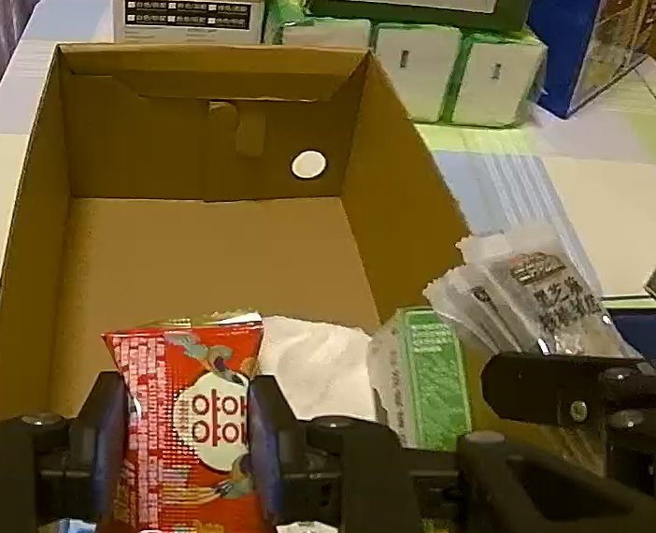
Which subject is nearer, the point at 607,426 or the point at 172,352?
the point at 607,426

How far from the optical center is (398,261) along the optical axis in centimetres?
42.9

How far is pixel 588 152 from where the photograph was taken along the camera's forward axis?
660 mm

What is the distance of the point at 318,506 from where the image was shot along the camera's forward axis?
0.107m

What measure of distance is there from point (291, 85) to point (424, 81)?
0.654ft

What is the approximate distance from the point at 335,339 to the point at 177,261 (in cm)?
14.8

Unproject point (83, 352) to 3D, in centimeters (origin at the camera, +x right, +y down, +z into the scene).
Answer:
(-14.5, 5.3, 39.9)

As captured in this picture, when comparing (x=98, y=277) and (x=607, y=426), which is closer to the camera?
(x=607, y=426)

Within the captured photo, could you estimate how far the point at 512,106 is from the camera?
646 millimetres

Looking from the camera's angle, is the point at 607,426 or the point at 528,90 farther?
the point at 528,90

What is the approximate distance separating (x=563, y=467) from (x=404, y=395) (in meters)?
0.241

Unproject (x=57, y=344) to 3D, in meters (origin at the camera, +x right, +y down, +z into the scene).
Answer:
(-0.162, 0.049, 0.399)

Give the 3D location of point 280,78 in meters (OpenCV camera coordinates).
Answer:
(-0.030, -0.125, 0.452)

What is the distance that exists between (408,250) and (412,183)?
0.128ft

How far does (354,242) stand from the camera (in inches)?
20.12

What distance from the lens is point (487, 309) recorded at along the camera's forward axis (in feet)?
0.672

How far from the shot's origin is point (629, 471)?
130 mm

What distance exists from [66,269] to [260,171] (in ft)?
0.516

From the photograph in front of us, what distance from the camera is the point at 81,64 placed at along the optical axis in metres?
0.417

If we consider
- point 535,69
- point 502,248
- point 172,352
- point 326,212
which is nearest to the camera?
point 172,352

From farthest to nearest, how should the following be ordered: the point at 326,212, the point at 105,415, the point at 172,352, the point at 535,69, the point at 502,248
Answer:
1. the point at 535,69
2. the point at 326,212
3. the point at 502,248
4. the point at 172,352
5. the point at 105,415

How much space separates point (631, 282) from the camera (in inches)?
21.11

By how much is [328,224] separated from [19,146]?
0.261m
